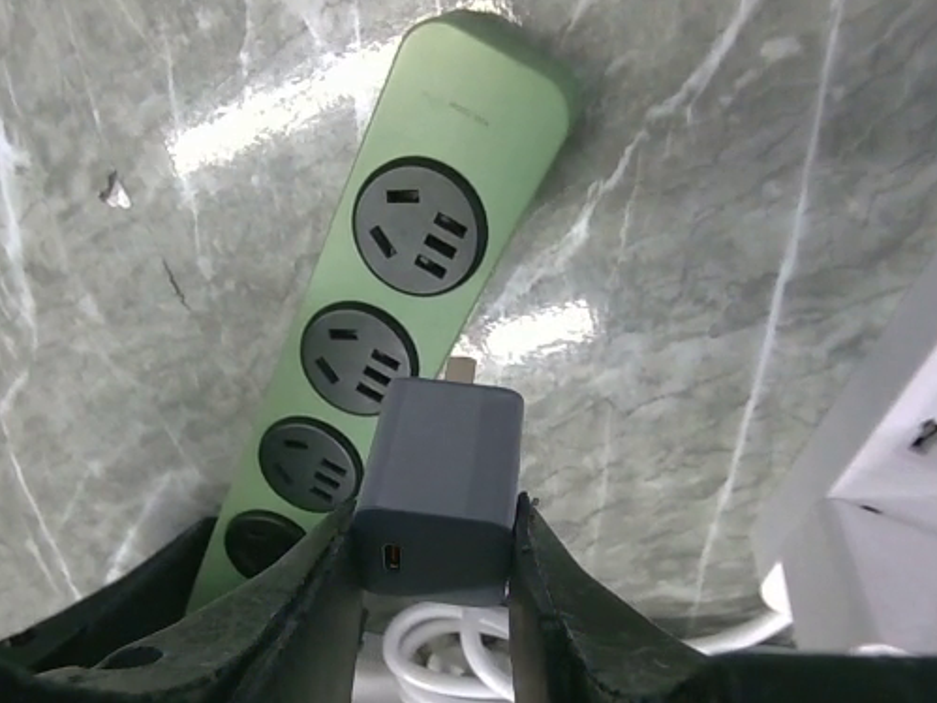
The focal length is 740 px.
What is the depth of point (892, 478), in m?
0.198
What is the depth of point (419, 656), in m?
0.292
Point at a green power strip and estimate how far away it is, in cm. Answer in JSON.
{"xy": [474, 115], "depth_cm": 17.7}
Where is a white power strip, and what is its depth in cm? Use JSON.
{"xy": [932, 440], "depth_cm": 19.1}
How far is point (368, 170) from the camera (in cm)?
19.1
